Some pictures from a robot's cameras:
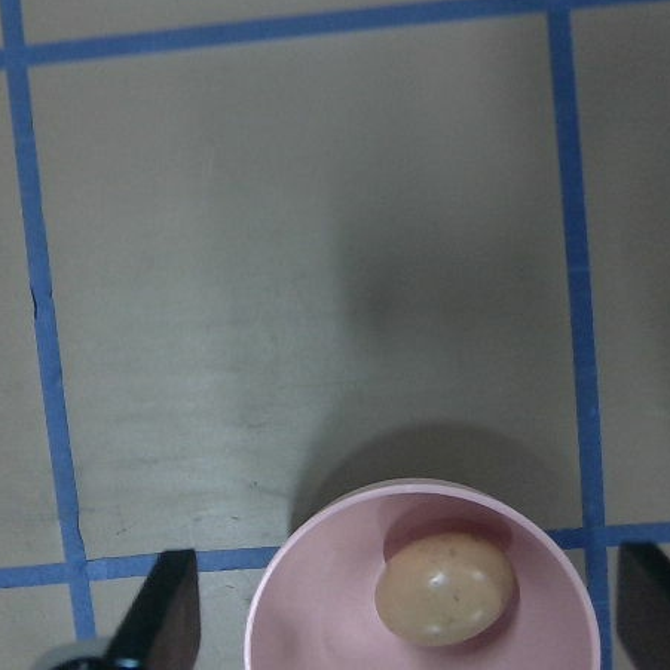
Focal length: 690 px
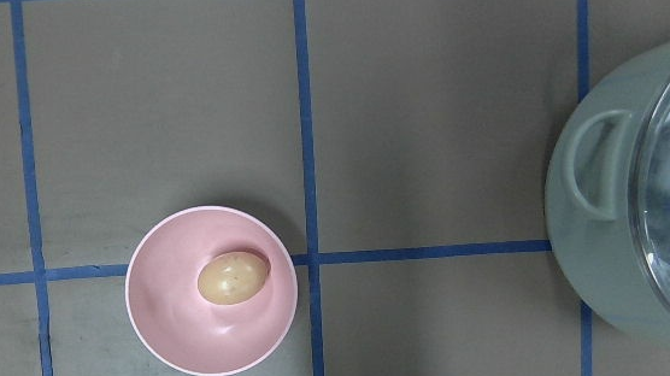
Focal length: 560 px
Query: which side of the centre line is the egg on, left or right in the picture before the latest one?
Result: right
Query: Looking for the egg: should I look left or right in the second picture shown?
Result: left
